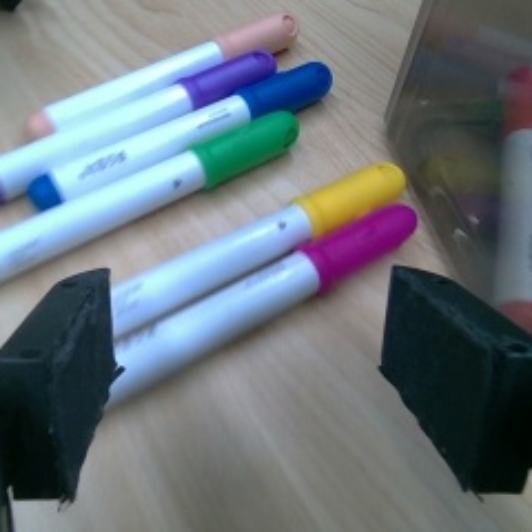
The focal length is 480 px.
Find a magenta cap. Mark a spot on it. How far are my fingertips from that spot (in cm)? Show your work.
Where the fingertips would meet: pixel (247, 294), depth ≈ 11.2 cm
Magenta cap: pixel (353, 247), depth ≈ 16.0 cm
Ahead = object depth − fingertip depth = 16.0 − 11.2 = 4.8 cm
Right of the fingertips ≈ 3.9 cm
Down from the fingertips ≈ -1.3 cm
Distance = √(ahead² + right² + down²) = √(4.8² + 3.9² + (-1.3)²) = 6.3 cm
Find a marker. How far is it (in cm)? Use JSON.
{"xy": [1, 178], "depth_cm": 16.5}
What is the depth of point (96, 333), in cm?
8.5
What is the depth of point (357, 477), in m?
0.136
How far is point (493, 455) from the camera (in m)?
0.072
